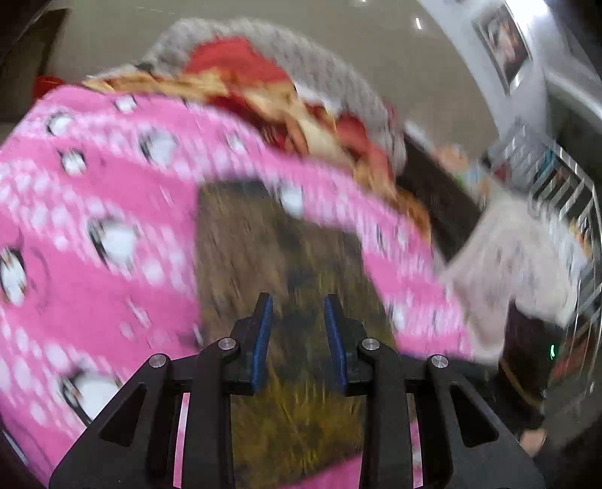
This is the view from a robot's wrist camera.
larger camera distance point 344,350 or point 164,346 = point 164,346
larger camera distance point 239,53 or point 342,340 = point 239,53
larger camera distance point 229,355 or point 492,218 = point 492,218
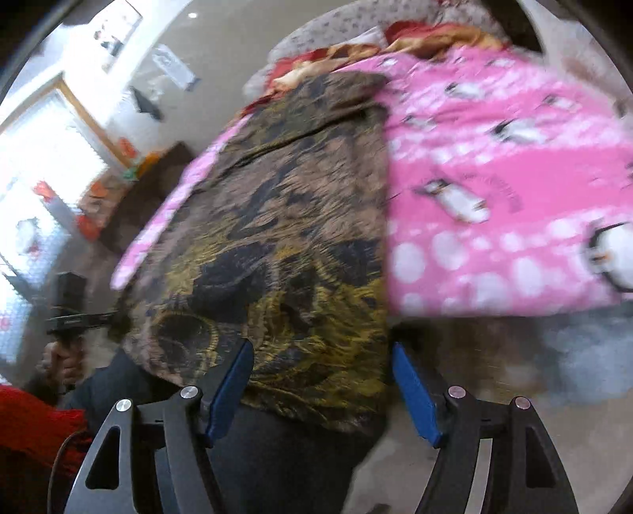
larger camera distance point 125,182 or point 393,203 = point 125,182
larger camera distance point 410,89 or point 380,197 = point 410,89
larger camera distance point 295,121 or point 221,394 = point 295,121
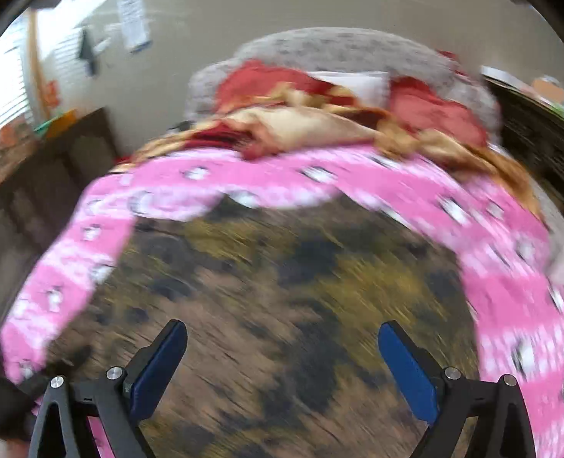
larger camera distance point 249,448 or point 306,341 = point 306,341
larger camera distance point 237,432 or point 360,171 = point 360,171
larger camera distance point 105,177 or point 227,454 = point 105,177
